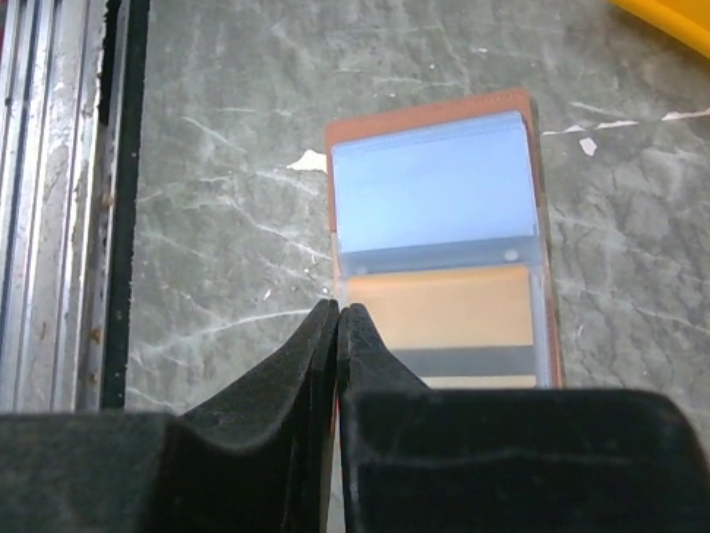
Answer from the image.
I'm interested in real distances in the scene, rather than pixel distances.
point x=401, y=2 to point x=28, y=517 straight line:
0.320 m
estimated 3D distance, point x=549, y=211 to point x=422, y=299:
0.072 m
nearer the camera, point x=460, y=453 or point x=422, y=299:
point x=460, y=453
